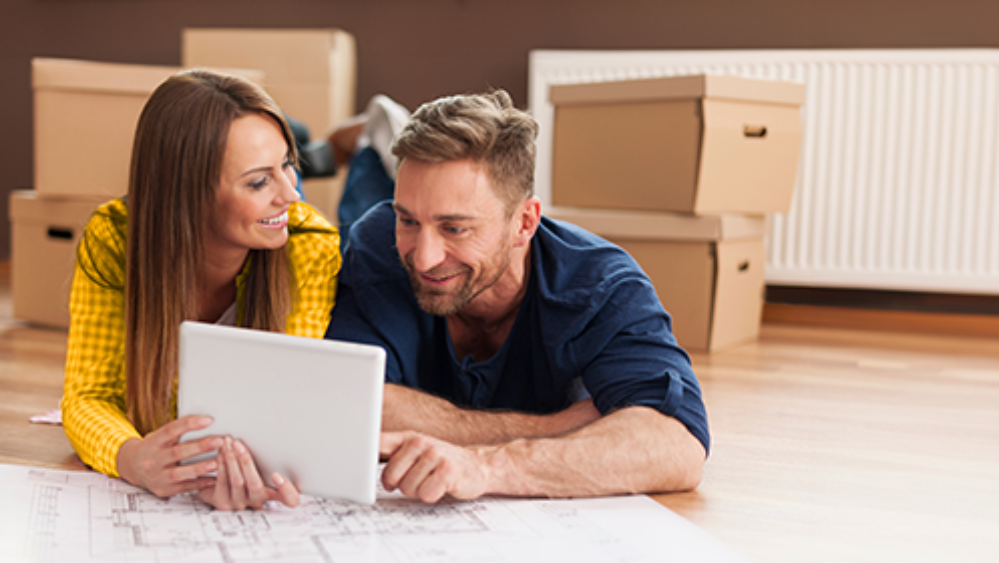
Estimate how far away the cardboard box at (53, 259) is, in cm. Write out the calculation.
Opposite edges: (56, 198), (56, 328)
Real size ~ 30.4 cm
Size in pixels = 328 - 198 = 130 px
Focal length ~ 1100 px
Distance = focal length * real size / size in pixels = 1100 * 30.4 / 130 = 257.2 cm
